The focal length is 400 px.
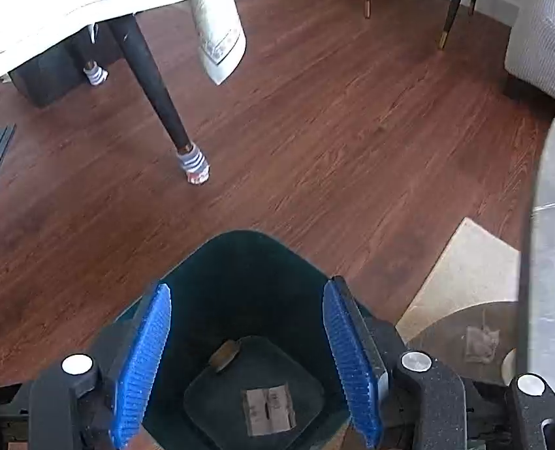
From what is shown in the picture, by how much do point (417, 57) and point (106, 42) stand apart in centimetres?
95.4

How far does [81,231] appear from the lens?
75.4cm

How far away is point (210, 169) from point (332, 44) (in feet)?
2.033

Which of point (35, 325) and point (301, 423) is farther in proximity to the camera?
point (35, 325)

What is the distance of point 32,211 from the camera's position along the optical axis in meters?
0.781

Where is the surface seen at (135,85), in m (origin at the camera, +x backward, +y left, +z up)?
(-1.039, 0.402, 0.394)

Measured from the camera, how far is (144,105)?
98.4 cm

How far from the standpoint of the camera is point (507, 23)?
4.253ft

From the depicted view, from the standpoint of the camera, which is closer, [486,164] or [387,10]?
[486,164]

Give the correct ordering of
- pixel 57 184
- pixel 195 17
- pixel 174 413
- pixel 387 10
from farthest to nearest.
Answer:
pixel 387 10
pixel 57 184
pixel 174 413
pixel 195 17

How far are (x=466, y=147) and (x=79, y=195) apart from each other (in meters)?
0.912

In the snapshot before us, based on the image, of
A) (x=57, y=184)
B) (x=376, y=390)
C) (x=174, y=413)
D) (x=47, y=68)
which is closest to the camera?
(x=376, y=390)

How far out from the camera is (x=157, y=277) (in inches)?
27.69

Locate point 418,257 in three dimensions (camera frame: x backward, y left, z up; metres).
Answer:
(-0.724, -0.265, -0.066)

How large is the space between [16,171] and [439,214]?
3.282 ft

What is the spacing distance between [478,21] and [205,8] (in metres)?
1.319

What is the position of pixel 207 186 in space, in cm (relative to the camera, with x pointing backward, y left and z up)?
(-82.5, 14.5, 8.0)

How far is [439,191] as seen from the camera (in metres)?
0.816

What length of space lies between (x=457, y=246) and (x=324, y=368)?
1.233 ft

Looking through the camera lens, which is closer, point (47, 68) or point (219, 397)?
point (219, 397)

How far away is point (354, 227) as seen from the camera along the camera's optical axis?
76.6 cm

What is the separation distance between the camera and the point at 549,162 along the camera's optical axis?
15.9 cm

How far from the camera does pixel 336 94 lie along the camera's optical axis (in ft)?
3.273
